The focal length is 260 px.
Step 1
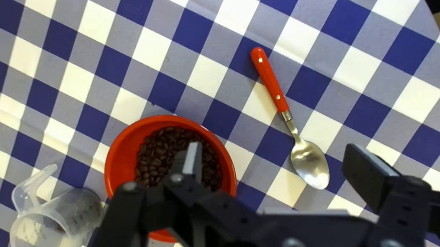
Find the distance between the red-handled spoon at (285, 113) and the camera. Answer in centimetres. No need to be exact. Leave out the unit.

33

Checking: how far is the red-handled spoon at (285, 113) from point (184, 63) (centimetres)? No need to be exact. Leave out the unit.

15

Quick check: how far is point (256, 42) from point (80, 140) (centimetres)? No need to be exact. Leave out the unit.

28

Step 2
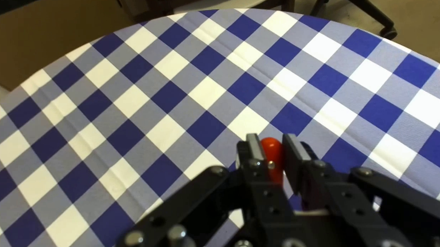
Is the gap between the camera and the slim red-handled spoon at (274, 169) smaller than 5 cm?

No.

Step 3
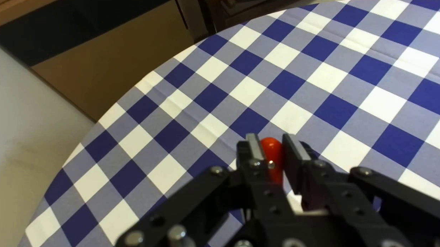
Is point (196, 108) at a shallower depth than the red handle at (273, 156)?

No.

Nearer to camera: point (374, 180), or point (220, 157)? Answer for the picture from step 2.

point (374, 180)

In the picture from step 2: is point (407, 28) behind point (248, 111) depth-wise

Yes.

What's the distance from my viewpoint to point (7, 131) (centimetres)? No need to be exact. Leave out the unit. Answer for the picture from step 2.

42

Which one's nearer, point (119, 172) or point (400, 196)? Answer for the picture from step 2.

point (400, 196)

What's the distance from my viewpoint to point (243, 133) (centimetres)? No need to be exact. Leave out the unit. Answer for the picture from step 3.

38

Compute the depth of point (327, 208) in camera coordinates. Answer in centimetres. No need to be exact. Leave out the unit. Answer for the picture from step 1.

35

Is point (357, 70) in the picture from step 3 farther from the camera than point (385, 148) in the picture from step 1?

Yes.

